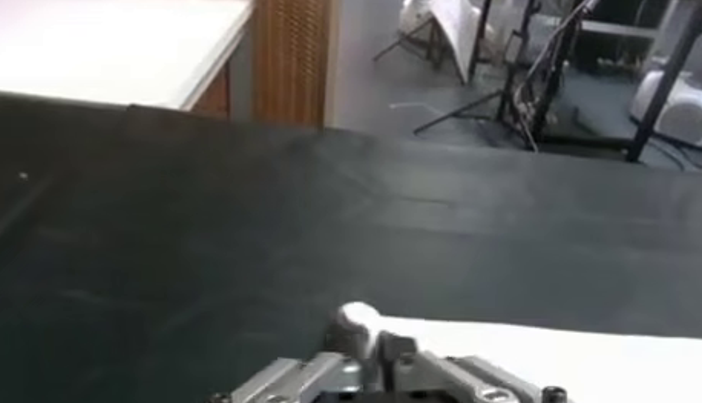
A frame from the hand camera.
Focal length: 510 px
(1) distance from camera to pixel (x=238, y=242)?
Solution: around 27.1 cm
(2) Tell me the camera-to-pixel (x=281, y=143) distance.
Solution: around 36.9 cm
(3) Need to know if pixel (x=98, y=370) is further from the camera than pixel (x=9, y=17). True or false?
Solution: false
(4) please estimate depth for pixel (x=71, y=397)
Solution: around 18.5 cm
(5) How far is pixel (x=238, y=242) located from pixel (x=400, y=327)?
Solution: around 9.8 cm
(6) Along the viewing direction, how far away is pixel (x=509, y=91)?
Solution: around 214.2 cm
